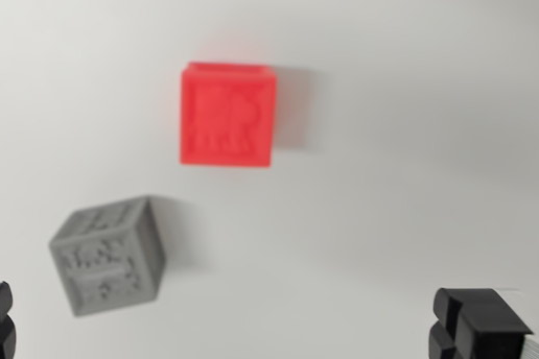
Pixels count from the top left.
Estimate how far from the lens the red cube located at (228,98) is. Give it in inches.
11.8
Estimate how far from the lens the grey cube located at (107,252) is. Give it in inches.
12.8
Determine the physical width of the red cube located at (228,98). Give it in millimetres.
52
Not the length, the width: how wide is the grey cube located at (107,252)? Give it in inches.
2.7
